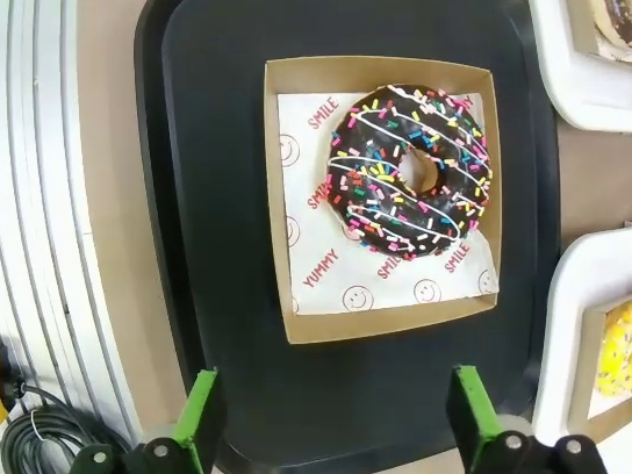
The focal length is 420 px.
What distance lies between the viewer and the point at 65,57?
1.076 feet

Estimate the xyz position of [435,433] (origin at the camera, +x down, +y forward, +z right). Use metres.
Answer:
(0.132, 0.258, 0.081)

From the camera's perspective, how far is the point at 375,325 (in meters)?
0.233

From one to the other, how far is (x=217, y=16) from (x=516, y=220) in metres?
0.212

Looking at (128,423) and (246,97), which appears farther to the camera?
(128,423)

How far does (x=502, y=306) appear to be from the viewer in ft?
0.811

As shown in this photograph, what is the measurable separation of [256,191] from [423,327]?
0.415 feet

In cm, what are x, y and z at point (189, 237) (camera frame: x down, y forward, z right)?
(0.0, 22.9, -7.0)

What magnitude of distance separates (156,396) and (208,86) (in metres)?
0.188

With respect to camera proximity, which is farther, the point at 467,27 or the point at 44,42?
the point at 44,42

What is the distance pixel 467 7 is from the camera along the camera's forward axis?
8.71 inches

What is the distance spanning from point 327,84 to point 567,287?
0.200m

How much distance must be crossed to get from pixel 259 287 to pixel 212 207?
5.2cm

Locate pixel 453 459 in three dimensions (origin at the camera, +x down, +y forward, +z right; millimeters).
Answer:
(159, 264, 99)

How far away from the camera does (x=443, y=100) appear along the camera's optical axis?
209 millimetres

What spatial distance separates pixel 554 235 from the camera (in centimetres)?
24.4

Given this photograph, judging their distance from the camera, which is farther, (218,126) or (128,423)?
(128,423)

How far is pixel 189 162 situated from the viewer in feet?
0.733

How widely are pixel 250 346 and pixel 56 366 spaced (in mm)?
267

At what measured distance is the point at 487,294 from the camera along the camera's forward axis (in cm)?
24.4

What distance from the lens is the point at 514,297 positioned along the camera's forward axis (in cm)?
24.7
